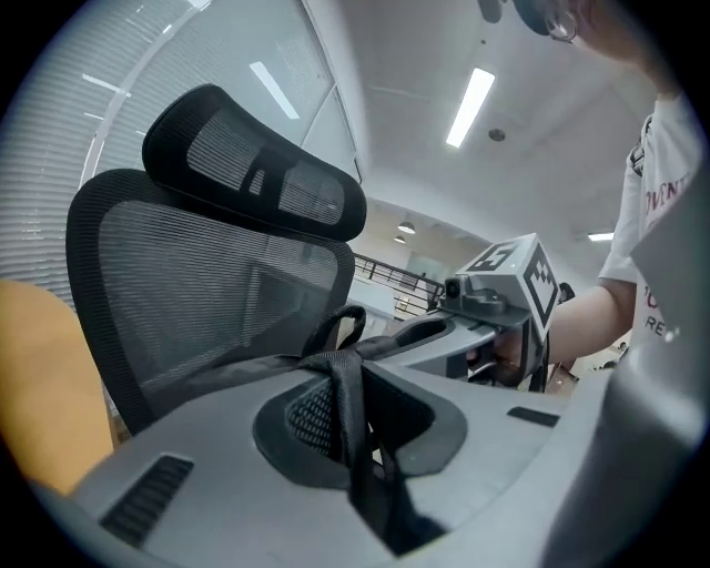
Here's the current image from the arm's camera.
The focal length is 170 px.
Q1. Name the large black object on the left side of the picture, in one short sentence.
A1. It is an office chair with a mesh back and a headrest.

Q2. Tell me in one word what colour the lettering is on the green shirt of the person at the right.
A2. White-shirt

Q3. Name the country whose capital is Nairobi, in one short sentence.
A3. Nairobi is the capital of Kenya.

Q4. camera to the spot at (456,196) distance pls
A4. roughly 2705 mm

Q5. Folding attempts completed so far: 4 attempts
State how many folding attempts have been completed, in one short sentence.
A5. 4 attempts have been completed so far.

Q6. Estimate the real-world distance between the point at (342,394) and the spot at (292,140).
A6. roughly 1393 mm

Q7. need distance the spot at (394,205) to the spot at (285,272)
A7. roughly 3198 mm

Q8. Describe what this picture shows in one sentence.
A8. A fisheye view of a bright indoor space shows a grey device with black straps in the foreground, a mesh-backed seat behind it, and a person on the right holding a gadget covered in black-and-white markers.

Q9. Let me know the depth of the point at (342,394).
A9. roughly 82 mm

